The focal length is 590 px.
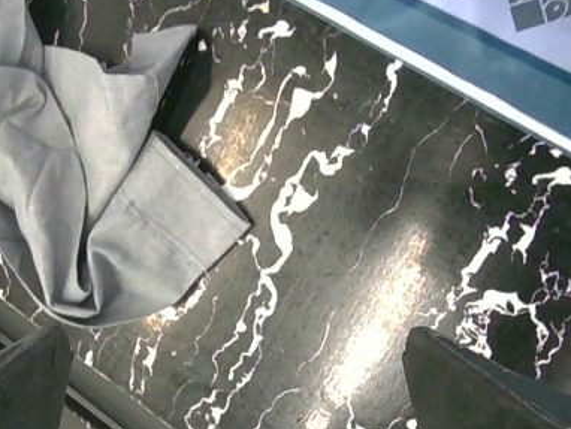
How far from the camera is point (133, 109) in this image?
377mm

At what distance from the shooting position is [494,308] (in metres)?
0.355

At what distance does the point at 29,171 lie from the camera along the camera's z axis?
40.0 centimetres

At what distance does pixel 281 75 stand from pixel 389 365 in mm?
199

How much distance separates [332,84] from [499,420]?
0.995 feet

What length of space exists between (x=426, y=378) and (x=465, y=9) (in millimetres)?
275

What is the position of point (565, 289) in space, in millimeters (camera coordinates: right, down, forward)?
(160, 43, 343)

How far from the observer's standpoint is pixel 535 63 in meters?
0.340

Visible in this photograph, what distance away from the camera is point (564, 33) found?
1.100 feet

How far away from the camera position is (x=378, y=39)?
0.365m

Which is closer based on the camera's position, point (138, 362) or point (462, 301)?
point (462, 301)

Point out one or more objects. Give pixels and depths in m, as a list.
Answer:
- tabletop (356, 269): 0.378 m

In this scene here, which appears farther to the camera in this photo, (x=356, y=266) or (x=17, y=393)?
(x=356, y=266)

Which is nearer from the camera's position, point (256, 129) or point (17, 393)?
point (17, 393)

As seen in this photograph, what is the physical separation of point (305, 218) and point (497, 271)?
12.1 cm

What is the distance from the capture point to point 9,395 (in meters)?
0.104

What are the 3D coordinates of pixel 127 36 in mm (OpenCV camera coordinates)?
(-112, -126, 418)

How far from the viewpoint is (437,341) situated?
0.425 feet
